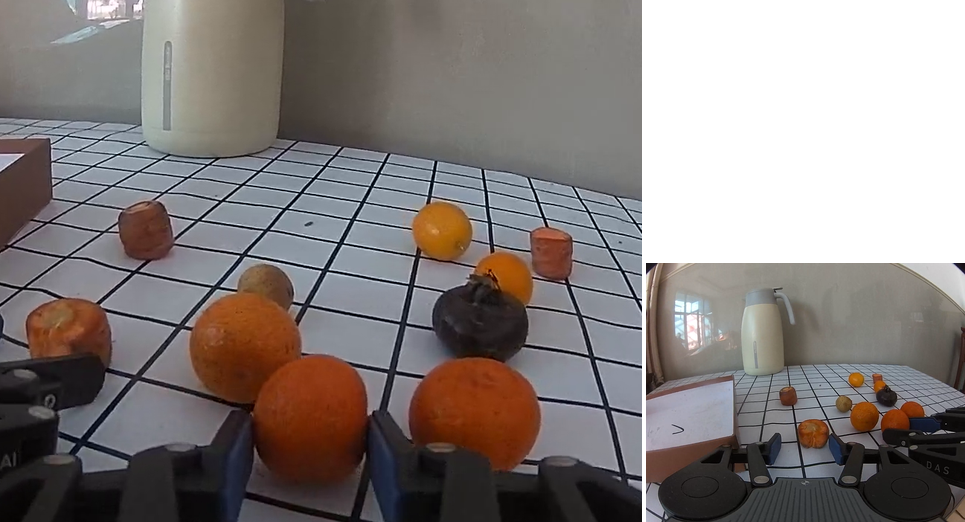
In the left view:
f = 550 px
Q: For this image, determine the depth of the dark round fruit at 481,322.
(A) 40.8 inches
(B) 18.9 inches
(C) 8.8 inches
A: (C) 8.8 inches
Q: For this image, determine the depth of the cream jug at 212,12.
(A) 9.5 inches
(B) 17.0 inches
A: (B) 17.0 inches
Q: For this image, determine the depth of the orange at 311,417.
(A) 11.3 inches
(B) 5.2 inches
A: (B) 5.2 inches
